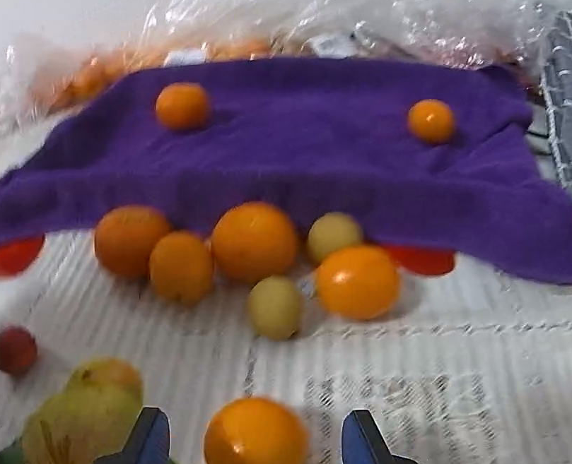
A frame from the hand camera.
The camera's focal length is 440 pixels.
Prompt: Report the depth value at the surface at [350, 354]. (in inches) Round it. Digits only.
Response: 7

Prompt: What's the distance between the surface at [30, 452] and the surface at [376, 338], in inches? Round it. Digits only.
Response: 6

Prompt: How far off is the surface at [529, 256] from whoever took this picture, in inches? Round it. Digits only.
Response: 8

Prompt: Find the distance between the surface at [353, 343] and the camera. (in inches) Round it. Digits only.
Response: 7

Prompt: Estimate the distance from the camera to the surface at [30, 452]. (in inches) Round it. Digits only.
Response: 5

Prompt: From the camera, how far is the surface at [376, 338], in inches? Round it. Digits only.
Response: 7

